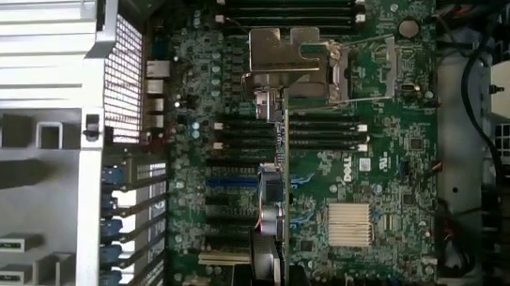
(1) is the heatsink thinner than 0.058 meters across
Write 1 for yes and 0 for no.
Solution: 1
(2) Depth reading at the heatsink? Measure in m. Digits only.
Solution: 0.382
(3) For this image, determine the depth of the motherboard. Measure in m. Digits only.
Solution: 0.392
